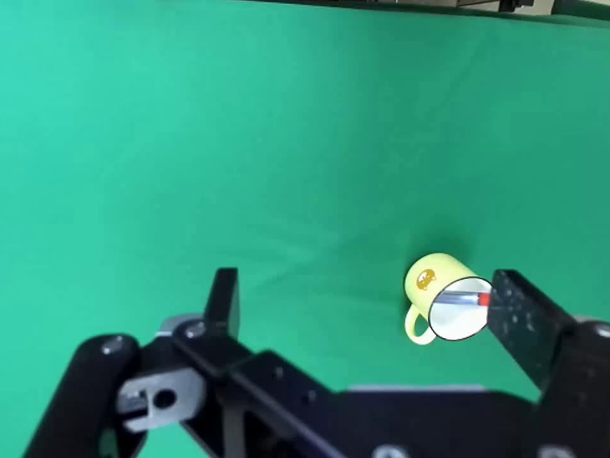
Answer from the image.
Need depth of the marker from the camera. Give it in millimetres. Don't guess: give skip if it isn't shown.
~630mm

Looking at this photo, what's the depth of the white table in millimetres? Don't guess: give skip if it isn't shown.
skip

